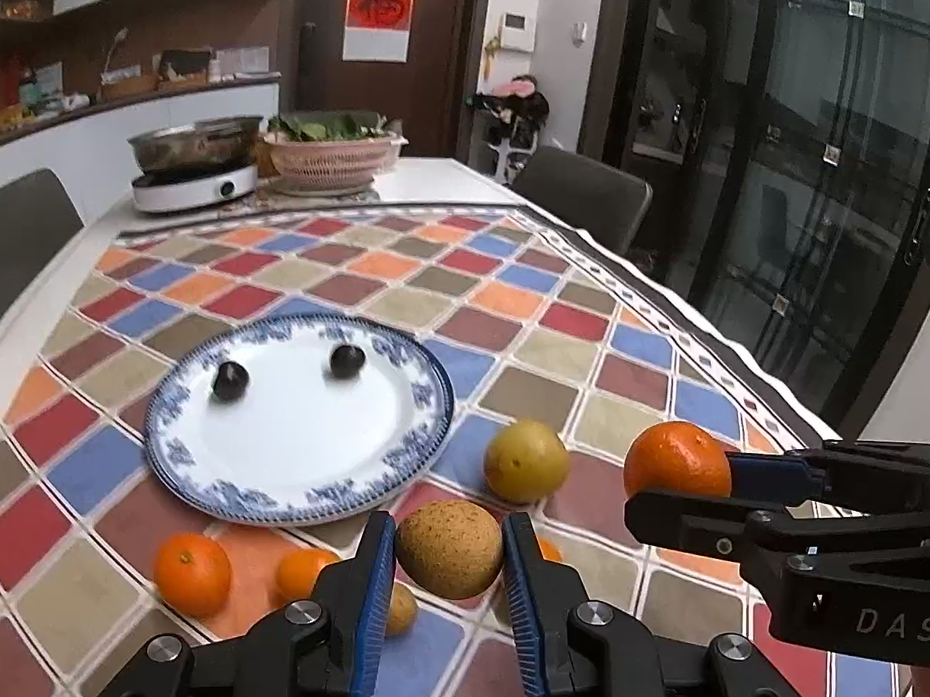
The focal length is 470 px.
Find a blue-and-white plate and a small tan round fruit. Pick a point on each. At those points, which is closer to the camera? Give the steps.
Blue-and-white plate: at (307, 448), depth ~ 28.8 cm
Small tan round fruit: at (451, 547), depth ~ 10.6 cm
Depths: 10.6 < 28.8
Answer: small tan round fruit
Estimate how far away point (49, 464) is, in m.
0.244
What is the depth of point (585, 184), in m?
0.802
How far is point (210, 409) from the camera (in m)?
0.303
